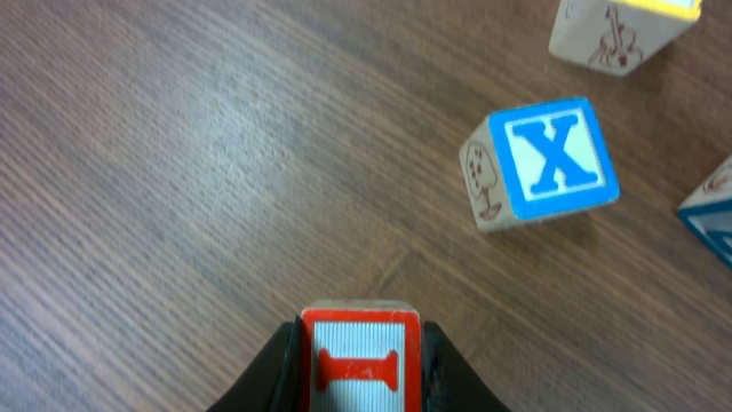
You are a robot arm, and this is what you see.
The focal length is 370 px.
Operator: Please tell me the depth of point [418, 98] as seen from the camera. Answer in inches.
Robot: Estimated at 5.3 inches.
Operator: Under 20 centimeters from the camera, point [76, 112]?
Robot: yep
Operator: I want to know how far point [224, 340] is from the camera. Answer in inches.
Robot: Maybe 4.7 inches.
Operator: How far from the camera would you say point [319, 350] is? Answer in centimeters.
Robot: Approximately 8.8 centimeters.
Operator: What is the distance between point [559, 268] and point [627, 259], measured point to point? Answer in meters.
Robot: About 0.023 meters.
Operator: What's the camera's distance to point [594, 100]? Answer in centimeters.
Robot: It's 13.4 centimeters away.
